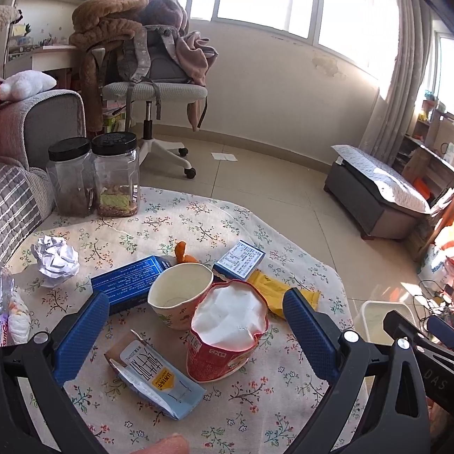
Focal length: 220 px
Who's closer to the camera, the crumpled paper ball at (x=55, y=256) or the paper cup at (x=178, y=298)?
The paper cup

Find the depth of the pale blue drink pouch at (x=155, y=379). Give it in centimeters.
Approx. 20.2 centimeters

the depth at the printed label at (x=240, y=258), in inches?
Approx. 14.4 inches

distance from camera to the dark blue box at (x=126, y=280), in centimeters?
Approx. 28.3 centimeters

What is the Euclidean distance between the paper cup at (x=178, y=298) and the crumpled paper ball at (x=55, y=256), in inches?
Approx. 8.1 inches

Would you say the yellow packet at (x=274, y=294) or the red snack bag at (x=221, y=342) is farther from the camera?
The yellow packet

